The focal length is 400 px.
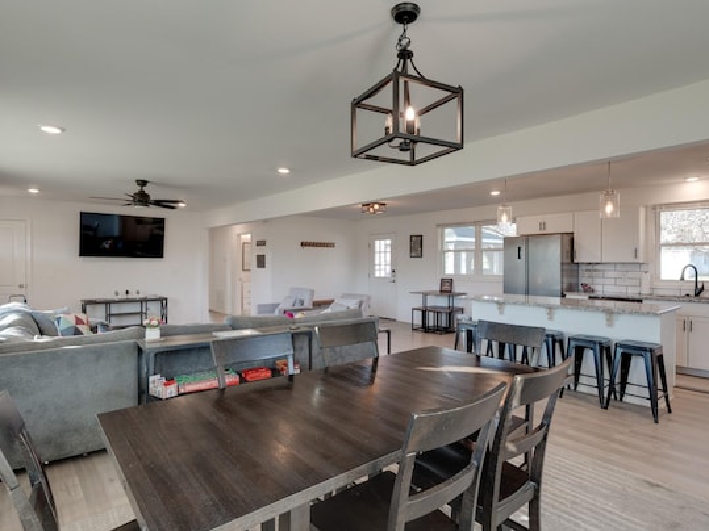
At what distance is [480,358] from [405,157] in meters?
2.26

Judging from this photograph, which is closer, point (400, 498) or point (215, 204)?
point (400, 498)

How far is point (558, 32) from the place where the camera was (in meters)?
1.91

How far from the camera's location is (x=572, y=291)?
6098mm

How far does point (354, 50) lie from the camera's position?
2.08 metres

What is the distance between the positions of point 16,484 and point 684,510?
9.75 ft

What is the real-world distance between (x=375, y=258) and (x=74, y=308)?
6.20 meters

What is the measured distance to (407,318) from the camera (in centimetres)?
910

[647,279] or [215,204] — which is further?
[215,204]

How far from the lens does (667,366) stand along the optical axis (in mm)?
3826

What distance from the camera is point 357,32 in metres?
1.91

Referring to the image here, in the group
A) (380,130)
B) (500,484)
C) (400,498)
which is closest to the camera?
(400,498)

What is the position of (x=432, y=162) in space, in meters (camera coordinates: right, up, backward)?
(0.76, 1.01, -3.94)

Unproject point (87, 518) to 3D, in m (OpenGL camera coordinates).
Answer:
(-1.41, -1.34, -2.13)

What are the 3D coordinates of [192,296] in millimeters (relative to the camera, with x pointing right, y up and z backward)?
(-3381, -648, -8477)

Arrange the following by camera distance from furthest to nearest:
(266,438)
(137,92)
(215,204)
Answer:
(215,204) > (137,92) > (266,438)

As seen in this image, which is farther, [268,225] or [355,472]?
[268,225]

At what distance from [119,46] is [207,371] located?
7.59 feet

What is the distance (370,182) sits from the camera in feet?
15.2

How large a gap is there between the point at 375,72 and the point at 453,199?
4.78 meters

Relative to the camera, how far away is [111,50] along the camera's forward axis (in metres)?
2.11

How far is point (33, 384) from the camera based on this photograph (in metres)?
2.59

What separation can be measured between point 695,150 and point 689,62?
2046 millimetres
